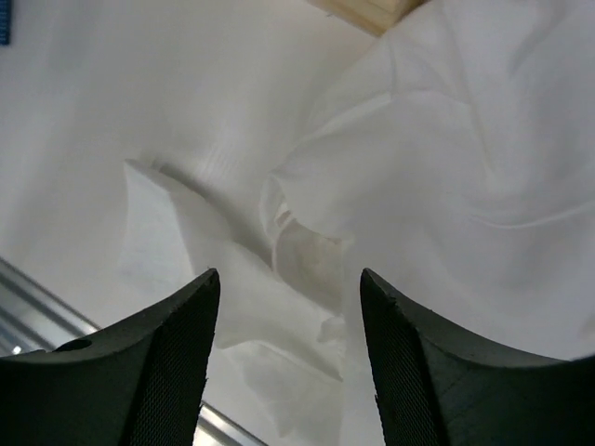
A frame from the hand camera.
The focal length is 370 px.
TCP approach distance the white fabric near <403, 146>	2.9 in
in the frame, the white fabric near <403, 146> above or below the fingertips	above
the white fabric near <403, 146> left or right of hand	right
